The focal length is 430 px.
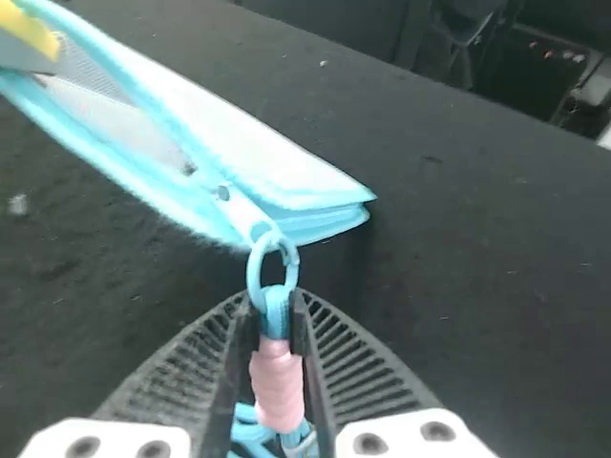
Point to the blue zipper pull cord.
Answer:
(269, 305)

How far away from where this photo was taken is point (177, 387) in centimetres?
9.0

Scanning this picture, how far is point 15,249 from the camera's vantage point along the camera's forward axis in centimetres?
25.7

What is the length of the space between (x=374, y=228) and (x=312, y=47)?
0.253 m

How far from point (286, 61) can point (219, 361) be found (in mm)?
389

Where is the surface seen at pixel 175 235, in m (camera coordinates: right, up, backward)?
(-0.079, -0.007, -0.274)

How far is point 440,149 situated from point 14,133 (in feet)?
1.093

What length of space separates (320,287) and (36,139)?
0.238 meters

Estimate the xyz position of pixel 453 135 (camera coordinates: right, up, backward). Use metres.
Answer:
(0.134, 0.077, -0.377)

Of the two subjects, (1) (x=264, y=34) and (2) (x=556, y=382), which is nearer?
(2) (x=556, y=382)

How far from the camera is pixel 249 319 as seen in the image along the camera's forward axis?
120 mm

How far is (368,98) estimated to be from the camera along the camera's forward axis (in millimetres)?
405

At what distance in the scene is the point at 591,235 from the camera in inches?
12.30

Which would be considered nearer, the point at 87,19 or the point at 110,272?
the point at 110,272

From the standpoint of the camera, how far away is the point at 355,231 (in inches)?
11.53

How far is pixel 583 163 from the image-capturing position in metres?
0.367

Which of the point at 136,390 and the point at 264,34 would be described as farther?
the point at 264,34

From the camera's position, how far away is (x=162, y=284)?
25.0 cm
